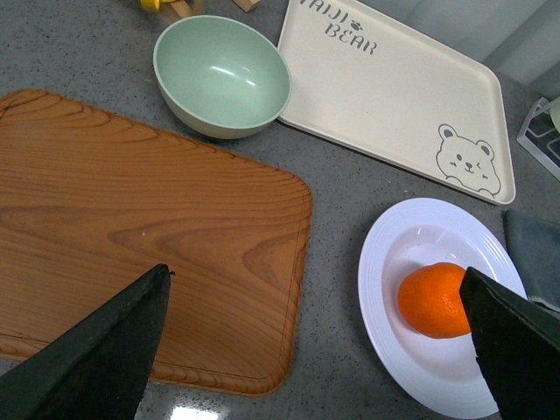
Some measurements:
How far does the hand have to reach forward to get level with the orange? [cm]
=> 15.4 centimeters
I'm aiming for the orange: left or right from here?
=> right
What's the vertical misalignment between the gripper heading and the orange, seen in the wrist cam? [cm]
=> 16.3 centimeters down
